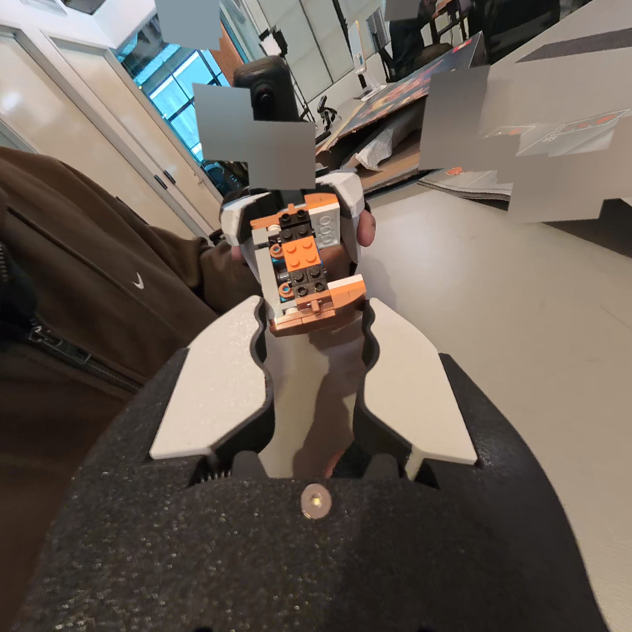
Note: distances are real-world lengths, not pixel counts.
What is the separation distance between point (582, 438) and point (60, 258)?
35.7 cm

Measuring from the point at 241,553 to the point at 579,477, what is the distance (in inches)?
5.80

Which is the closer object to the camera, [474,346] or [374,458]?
[374,458]

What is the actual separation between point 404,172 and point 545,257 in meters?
0.251

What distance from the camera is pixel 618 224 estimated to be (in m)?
0.182

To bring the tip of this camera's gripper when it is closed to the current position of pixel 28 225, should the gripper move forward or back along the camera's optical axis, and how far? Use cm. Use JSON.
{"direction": "forward", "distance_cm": 6.7}

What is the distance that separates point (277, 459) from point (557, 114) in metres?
0.478

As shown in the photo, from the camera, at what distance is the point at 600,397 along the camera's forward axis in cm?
12.8

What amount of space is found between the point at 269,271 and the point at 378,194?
36.3 centimetres

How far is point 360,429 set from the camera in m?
0.076

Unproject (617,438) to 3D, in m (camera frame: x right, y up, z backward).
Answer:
(0.132, -0.054, -0.116)

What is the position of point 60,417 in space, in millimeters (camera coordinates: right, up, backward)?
(-158, -63, -164)

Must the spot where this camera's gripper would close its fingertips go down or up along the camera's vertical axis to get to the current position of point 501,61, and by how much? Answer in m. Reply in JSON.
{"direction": "up", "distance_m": 0.519}

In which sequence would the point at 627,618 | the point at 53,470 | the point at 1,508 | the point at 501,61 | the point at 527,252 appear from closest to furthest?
the point at 627,618 → the point at 1,508 → the point at 53,470 → the point at 527,252 → the point at 501,61

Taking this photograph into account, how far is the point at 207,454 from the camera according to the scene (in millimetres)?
61

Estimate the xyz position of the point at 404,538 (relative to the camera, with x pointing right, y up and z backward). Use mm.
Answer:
(15, -38, -46)

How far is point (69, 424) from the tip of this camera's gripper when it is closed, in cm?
17.3

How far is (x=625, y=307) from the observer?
14.7cm

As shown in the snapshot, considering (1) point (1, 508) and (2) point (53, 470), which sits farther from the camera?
(2) point (53, 470)

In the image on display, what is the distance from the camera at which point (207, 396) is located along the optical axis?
0.074 meters

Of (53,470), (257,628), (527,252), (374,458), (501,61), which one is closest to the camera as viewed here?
(257,628)

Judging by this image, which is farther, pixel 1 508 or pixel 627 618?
pixel 1 508

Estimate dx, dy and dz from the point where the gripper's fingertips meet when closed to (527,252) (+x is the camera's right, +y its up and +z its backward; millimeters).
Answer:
(164, 41, -60)

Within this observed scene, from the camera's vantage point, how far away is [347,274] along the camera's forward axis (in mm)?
194

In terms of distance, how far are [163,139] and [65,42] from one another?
102.3 cm

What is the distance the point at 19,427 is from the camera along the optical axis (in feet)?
0.486

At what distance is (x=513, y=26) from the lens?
1645 mm
